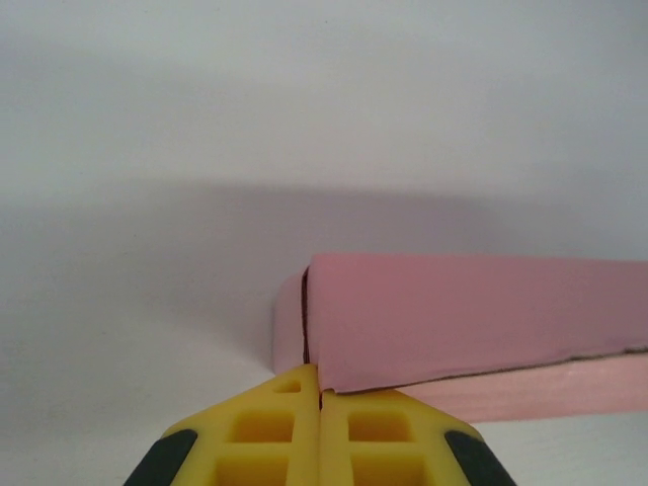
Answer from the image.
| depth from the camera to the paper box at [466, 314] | 10 centimeters. |
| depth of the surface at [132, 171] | 19 centimeters. |
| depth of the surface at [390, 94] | 27 centimeters. |
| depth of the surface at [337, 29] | 27 centimeters. |
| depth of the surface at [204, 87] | 21 centimeters. |
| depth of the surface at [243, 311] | 19 centimeters. |
